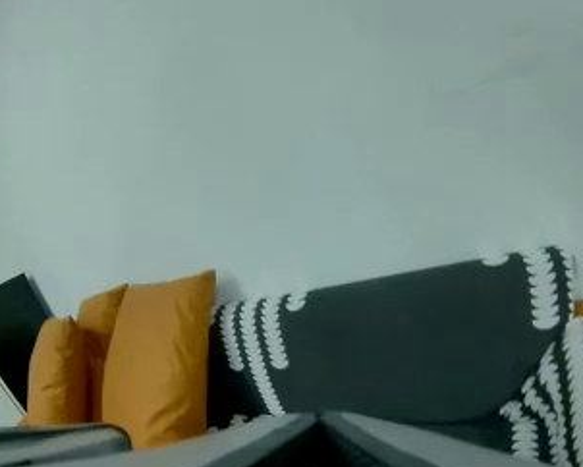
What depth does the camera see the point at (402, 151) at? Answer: 48.0 cm
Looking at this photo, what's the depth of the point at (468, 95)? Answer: 40.8 cm
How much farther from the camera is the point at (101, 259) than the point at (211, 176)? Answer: 29.5 cm
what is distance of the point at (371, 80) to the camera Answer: 46.5 cm
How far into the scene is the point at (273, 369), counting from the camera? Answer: 63.6 cm
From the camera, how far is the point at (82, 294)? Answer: 110.8 cm
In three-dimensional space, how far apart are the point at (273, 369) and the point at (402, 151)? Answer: 54.3 cm
